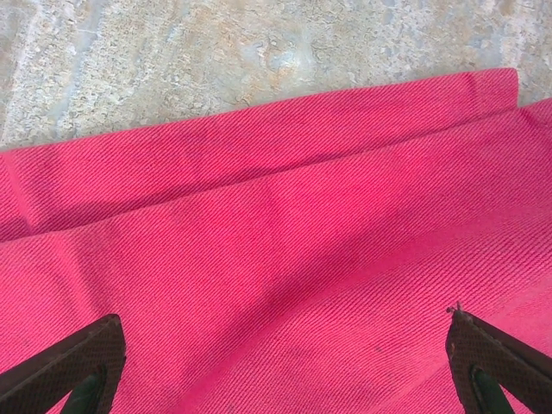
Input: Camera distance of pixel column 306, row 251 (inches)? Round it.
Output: About 6 in
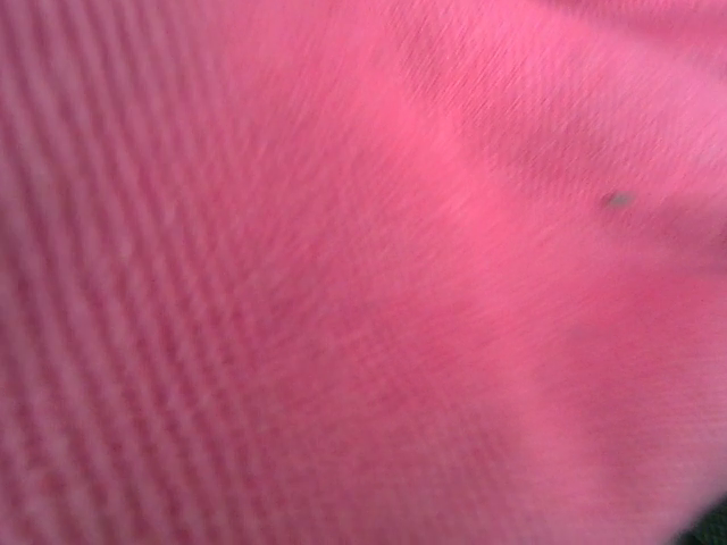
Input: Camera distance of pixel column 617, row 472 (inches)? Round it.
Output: About 3 in
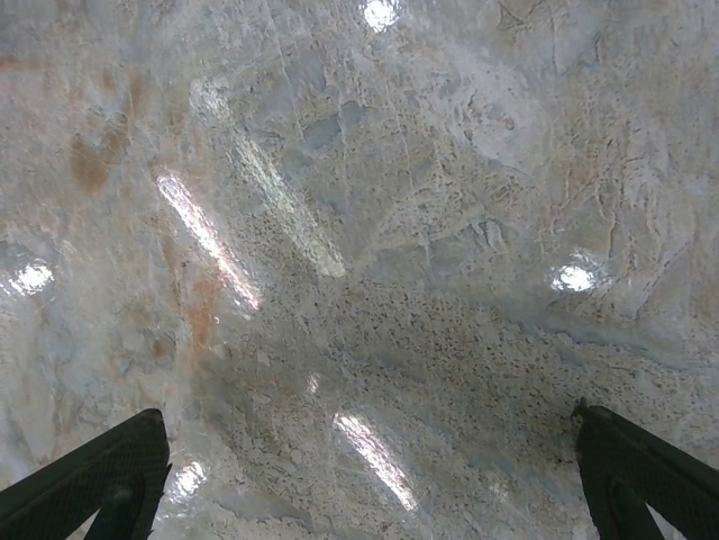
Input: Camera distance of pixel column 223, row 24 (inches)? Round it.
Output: About 4 in
